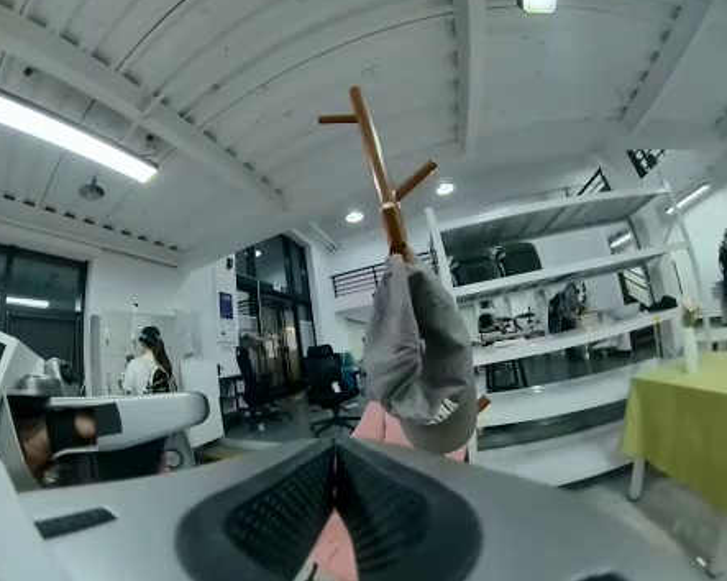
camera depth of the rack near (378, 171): 41 cm
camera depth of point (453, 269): 153 cm
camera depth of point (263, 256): 464 cm
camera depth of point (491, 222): 148 cm
